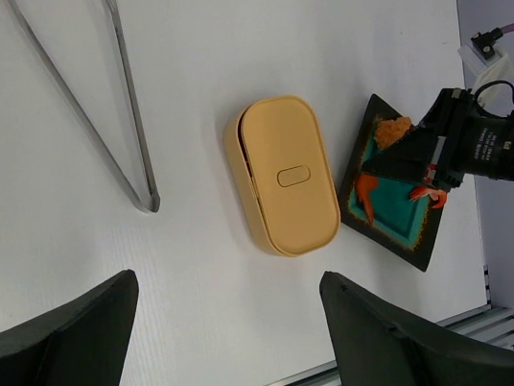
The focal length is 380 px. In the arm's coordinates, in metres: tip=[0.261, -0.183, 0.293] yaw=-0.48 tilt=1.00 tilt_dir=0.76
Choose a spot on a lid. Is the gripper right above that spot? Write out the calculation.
Lid: at (280, 132)
Spot straight below the gripper: (113, 264)
Offset right in the picture ≈ 0.176 m
Offset up in the picture ≈ 0.157 m
Picture right, in the arm's axes = (cos(yaw), sin(yaw)) = (cos(-0.48), sin(-0.48)) = (0.887, -0.462)
Picture up, in the arm's axes = (-sin(yaw), cos(yaw)) = (0.462, 0.887)
Move = offset right × picture right + offset up × picture up = 0.176 × (0.887, -0.462) + 0.157 × (0.462, 0.887) = (0.229, 0.058) m
New position = tip + move = (0.261, -0.183) + (0.229, 0.058) = (0.490, -0.125) m
Length of the move = √(0.229² + 0.058²) = 0.236 m
Lined up (within 0.02 m)? 0.236 ≥ 0.02, so no
